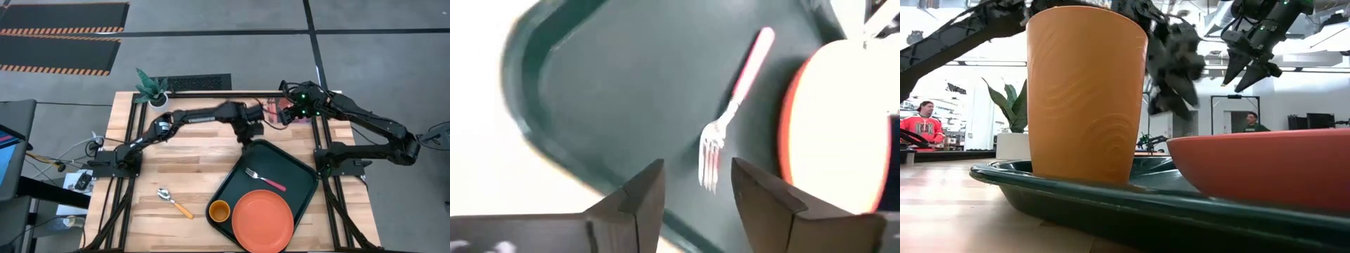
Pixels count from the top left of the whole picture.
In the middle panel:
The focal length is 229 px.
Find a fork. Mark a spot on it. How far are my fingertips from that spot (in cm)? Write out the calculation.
Where the fingertips would meet: pixel (698, 168), depth ≈ 11.0 cm
Fork: pixel (733, 111), depth ≈ 23.5 cm
Forward = object depth − fingertip depth = 23.5 − 11.0 = 12.5 cm
Right of the fingertips ≈ 4.8 cm
Down from the fingertips ≈ -3.7 cm
Straight-line distance = √(forward² + right² + down²) = √(12.5² + 4.8² + (-3.7)²) = 13.9 cm
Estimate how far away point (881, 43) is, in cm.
40.7
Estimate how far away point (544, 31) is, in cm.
14.8
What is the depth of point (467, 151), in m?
0.137
